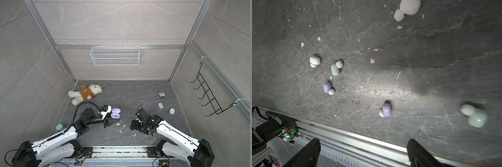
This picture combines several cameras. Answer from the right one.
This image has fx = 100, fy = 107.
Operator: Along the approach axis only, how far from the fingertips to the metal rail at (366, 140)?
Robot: 3.5 in
